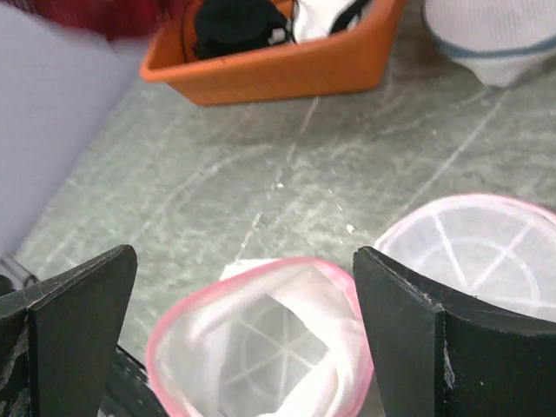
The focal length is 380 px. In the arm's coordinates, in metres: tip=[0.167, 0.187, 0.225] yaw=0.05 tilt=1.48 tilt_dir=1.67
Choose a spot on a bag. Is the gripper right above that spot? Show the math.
Bag: pixel (258, 351)
Where the gripper would land: (390, 361)
Offset right in the image ≈ -0.121 m
Offset up in the image ≈ 0.021 m
Image right, in the arm's axes = (cos(yaw), sin(yaw)) = (cos(0.05), sin(0.05)) = (0.999, 0.050)
Image up, in the arm's axes = (-sin(yaw), cos(yaw)) = (-0.050, 0.999)
Move = offset right * image right + offset up * image up = -0.121 * (0.999, 0.050) + 0.021 * (-0.050, 0.999) = (-0.122, 0.015) m
Goal = tip + move = (0.167, 0.187) + (-0.122, 0.015) = (0.045, 0.202) m
Length of the move = sqrt((-0.122)^2 + 0.015^2) = 0.123 m
Lined up (within 0.02 m)? 0.123 >= 0.02, so no
